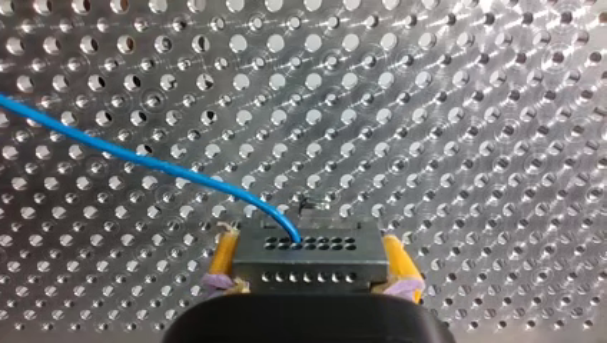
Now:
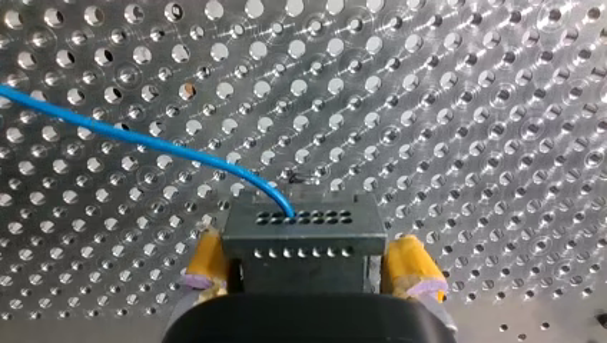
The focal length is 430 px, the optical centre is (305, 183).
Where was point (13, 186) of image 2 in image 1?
[37, 200]
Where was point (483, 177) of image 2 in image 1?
[487, 208]
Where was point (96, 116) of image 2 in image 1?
[121, 137]
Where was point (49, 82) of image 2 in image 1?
[79, 104]
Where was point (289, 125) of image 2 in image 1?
[303, 151]
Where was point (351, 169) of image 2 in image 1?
[360, 195]
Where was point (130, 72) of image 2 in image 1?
[157, 97]
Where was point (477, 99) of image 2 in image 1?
[483, 133]
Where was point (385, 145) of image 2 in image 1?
[394, 173]
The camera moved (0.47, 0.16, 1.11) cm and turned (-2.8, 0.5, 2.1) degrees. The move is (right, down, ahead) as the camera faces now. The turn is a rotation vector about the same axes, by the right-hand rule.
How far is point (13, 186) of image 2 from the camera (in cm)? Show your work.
Match in image 1: (37, 200)
Lens distortion: small
With the camera's turn undone = (37, 200) rotated by (2.8, -0.5, -2.1) degrees = (33, 189)
Parallax in x = 33 − 13 = 20 px
Pixels from centre = 33 − 305 = -272 px
Depth = (focal length × move right − pixels from centre × move ahead) ÷ parallax = (430 × 0.47 − (-272) × 1.11) ÷ 20 = (202.1 − (-301.92)) ÷ 20 = 504.02 ÷ 20 = 25.2 cm
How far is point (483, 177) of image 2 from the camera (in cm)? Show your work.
Match in image 1: (487, 208)
Lens distortion: small
With the camera's turn undone = (487, 208) rotated by (2.8, -0.5, -2.1) degrees = (483, 180)
Parallax in y = 180 − 177 = 3 px, too small to triangulate
Depth by eye ≈ 25.7 cm
